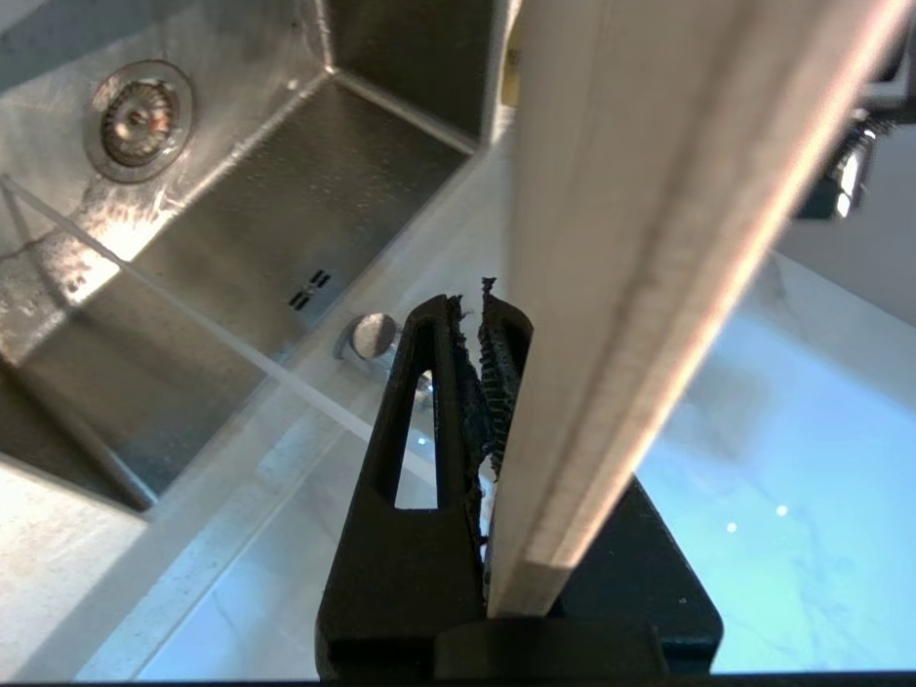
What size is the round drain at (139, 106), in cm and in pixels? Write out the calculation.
True span ≈ 10.9 cm
Edges: (132, 182), (144, 62)
Span in the image = √((144 - 132)² + (182 - 62)²) = 121 px
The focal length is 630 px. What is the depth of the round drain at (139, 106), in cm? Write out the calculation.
Distance = focal length · true span / span in the image = 630 · 10.9 / 121 = 56.8 cm
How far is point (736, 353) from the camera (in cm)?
78.6
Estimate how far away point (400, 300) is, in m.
0.733
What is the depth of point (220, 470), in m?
0.583
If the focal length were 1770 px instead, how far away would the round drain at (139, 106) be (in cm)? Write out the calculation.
Distance = focal length · true span / span in the image = 1770 · 10.9 / 121 = 159.4 cm
